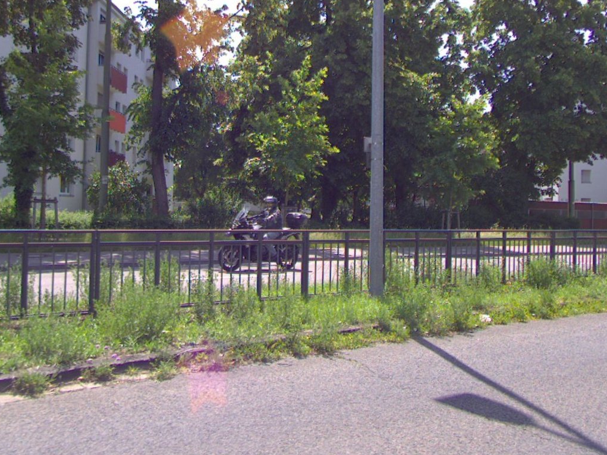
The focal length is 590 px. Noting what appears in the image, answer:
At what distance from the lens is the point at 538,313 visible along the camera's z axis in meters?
8.31

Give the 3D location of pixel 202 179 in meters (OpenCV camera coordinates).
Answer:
(-12.56, -5.74, 71.27)

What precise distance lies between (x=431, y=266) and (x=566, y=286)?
6.60 feet

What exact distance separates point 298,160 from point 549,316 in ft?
42.3

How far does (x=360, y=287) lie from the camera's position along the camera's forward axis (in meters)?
8.21

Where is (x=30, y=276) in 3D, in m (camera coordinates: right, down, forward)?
(-3.13, 0.55, 6.42)

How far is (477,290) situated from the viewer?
822cm

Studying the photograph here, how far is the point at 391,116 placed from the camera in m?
26.2

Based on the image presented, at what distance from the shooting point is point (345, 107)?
83.2ft

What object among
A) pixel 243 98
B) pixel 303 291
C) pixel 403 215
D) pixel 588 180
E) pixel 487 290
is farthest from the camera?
pixel 588 180

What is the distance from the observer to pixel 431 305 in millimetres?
7552

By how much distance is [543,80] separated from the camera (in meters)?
36.6

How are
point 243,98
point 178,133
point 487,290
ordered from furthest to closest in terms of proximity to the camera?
point 243,98, point 178,133, point 487,290

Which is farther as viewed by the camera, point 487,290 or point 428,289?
point 487,290

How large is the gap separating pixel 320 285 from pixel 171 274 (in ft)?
6.50

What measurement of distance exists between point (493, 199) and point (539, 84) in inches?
246

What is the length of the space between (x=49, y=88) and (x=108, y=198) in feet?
24.9

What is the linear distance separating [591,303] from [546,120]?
2463 cm

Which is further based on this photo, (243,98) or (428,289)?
(243,98)

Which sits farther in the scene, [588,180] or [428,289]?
[588,180]

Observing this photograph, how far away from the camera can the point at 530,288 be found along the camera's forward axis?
369 inches

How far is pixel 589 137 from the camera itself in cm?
3314

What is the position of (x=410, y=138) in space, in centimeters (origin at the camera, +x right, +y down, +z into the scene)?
(476, -388, 2717)
